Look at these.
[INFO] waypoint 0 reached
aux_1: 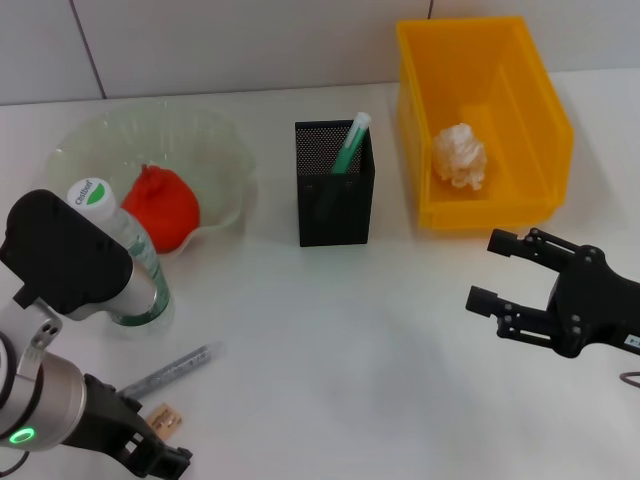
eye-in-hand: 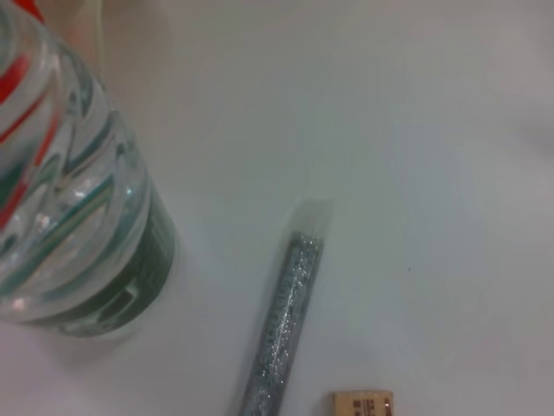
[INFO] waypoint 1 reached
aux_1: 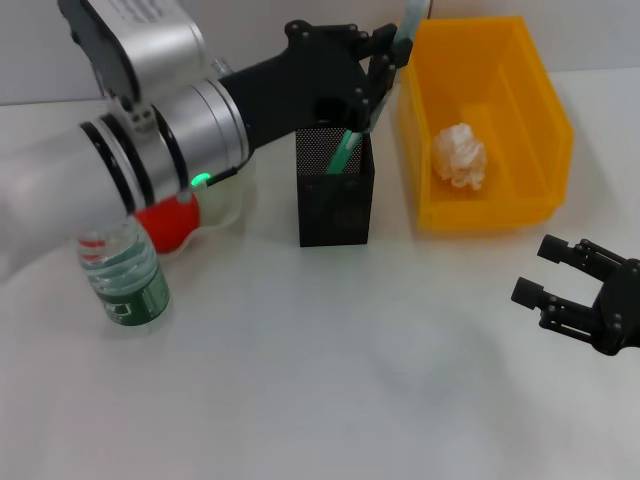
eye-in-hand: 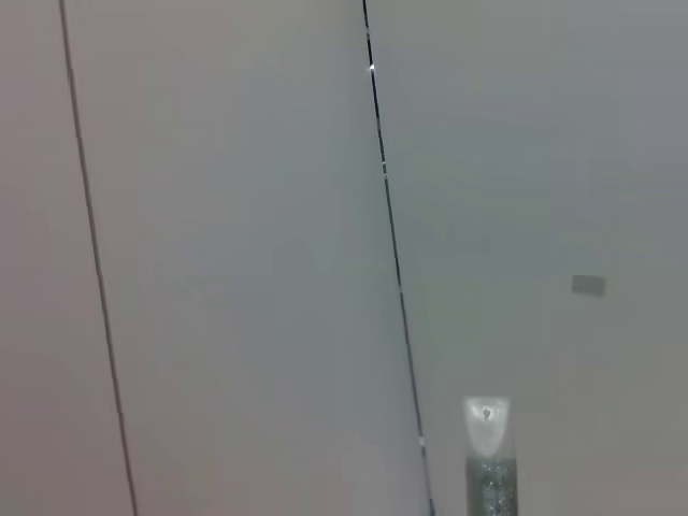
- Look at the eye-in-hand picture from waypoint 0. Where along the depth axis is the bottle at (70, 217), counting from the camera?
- 10.6cm
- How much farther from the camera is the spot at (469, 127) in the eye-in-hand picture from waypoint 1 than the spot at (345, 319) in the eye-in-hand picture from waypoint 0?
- 46.0cm
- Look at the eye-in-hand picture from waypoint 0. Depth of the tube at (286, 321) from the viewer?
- 20.4cm
